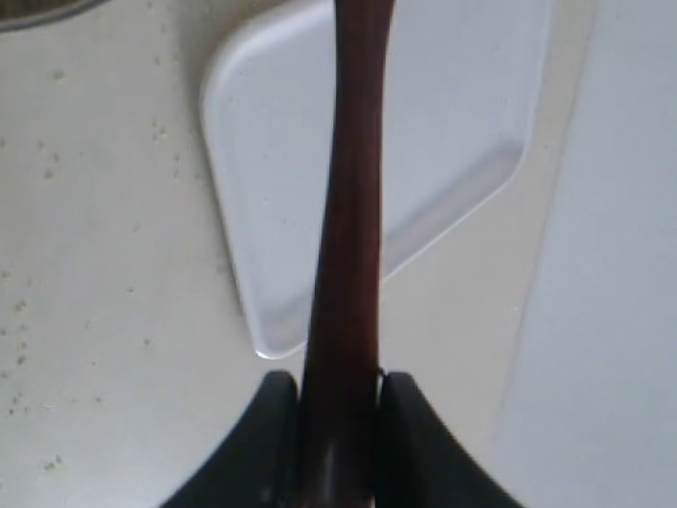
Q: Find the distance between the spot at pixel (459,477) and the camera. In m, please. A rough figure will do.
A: 0.08
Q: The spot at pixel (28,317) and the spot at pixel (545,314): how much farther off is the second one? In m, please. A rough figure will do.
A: 0.41
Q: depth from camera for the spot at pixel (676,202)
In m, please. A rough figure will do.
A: 0.50
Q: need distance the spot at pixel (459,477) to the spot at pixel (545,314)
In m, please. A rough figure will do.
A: 0.61
